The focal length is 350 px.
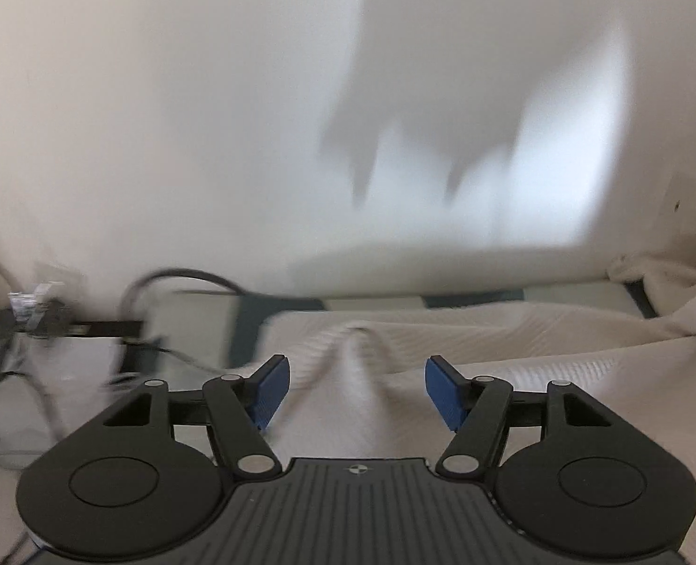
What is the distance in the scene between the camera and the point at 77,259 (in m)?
0.30

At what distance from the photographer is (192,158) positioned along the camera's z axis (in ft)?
0.82

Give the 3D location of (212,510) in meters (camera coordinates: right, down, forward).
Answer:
(-0.023, 0.038, 0.048)

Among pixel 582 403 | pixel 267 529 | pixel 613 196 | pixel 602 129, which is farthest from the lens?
pixel 613 196

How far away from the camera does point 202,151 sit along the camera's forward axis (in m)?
0.25

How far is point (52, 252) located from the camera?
28.9 cm

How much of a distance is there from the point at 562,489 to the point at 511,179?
28.1cm

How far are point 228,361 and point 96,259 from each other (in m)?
0.18

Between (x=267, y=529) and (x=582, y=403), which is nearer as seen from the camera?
(x=267, y=529)

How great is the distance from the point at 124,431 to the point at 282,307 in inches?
11.39

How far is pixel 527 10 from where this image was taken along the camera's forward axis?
0.18m

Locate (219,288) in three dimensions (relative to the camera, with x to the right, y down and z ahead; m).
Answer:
(-0.128, 0.006, 0.340)

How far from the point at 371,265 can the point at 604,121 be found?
264 mm

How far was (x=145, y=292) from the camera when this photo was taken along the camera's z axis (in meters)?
0.33

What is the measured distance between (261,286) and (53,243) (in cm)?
24.4

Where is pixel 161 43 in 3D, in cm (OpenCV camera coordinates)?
(-13.4, -17.1, 18.5)

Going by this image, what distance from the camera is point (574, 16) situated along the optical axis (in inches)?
6.83

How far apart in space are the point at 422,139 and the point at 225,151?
152 mm

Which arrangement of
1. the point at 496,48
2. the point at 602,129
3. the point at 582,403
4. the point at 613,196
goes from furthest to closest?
1. the point at 613,196
2. the point at 602,129
3. the point at 496,48
4. the point at 582,403

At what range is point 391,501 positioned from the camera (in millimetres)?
52

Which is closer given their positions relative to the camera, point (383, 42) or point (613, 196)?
point (383, 42)

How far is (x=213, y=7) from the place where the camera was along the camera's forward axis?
0.571 ft

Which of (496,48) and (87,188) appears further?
(87,188)
